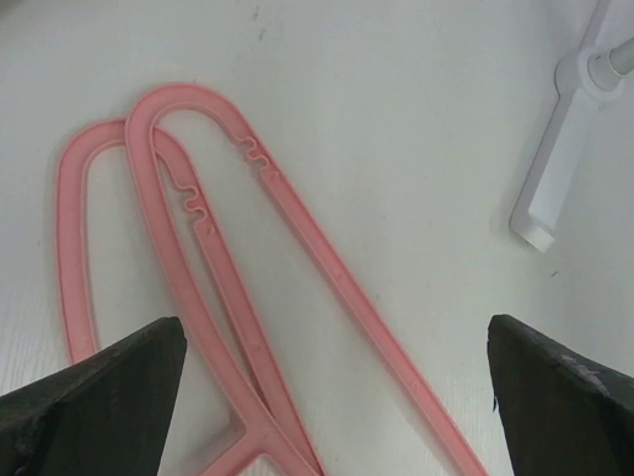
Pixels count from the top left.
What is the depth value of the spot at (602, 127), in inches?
19.1 in

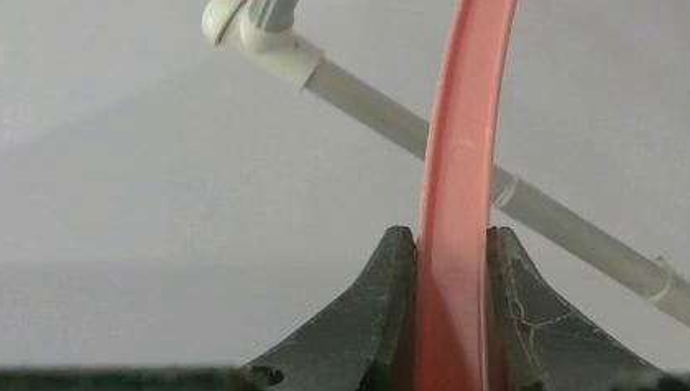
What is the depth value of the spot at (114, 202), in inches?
29.4 in

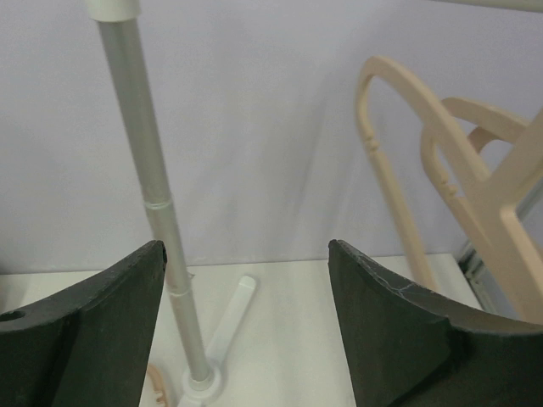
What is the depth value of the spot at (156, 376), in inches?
20.6 in

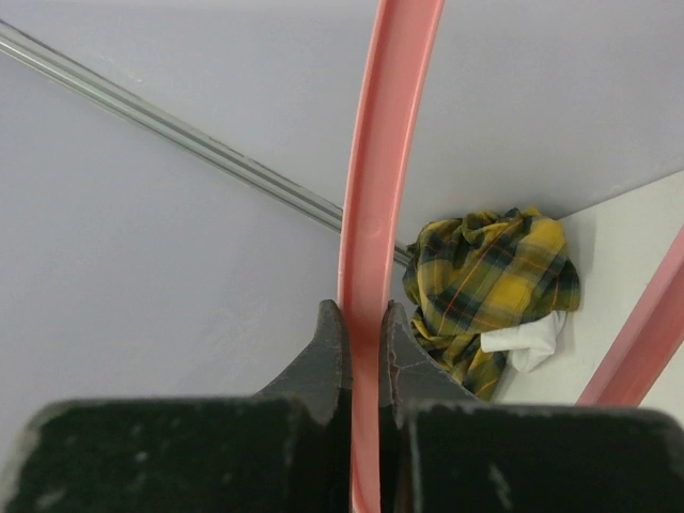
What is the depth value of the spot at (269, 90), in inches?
26.1 in

